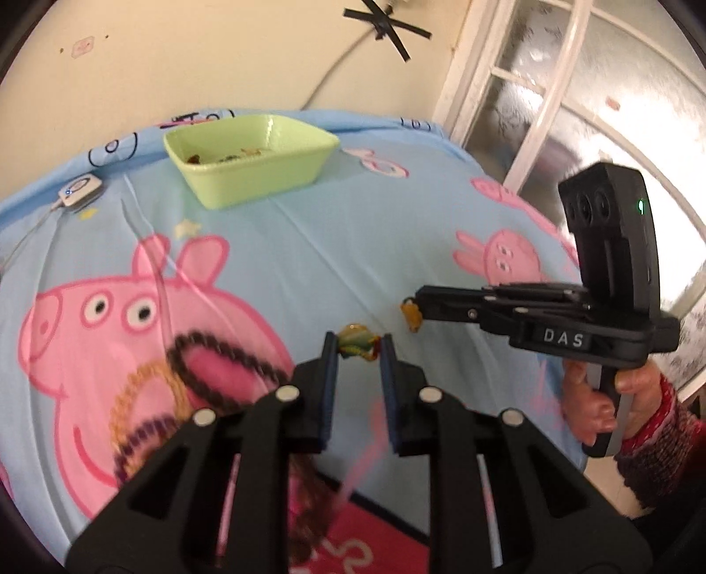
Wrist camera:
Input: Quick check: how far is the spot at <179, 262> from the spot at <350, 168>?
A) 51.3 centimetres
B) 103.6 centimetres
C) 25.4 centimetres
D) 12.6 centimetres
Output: C
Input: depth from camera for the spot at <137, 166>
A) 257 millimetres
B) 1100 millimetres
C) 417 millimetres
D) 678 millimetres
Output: A
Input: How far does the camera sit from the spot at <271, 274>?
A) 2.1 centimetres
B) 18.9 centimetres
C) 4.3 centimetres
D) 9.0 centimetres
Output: B
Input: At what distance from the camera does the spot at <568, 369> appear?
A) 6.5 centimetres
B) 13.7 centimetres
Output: B
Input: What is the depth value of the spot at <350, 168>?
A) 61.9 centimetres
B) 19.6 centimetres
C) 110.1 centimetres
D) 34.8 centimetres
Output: D
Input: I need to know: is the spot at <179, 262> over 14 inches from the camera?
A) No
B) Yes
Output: A
